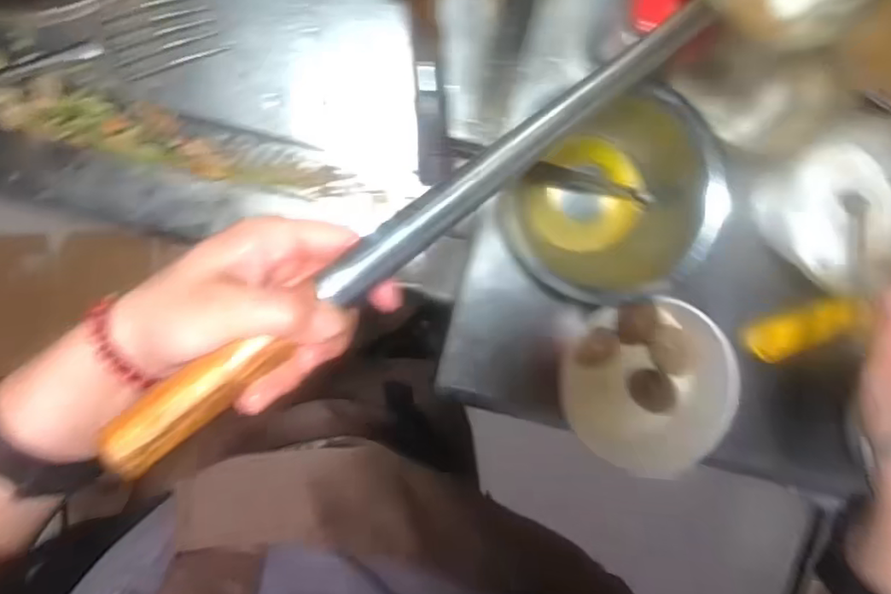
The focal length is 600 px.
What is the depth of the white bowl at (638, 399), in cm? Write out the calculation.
Opposite edges: (558, 387), (741, 387)
Actual size ≈ 17.9 cm
Size in pixels = 741 − 558 = 183 px
Distance = focal length × actual size / size in pixels = 600 × 17.9 / 183 = 58.7 cm
